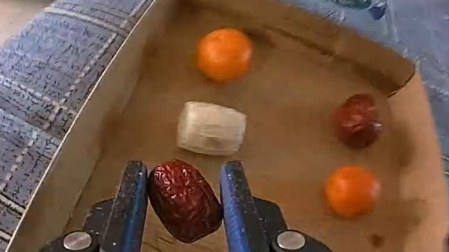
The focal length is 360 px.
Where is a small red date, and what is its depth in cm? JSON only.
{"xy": [184, 202], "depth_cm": 10.9}
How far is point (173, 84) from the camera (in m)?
0.22
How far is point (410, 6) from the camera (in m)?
0.41
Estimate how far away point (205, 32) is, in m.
0.26
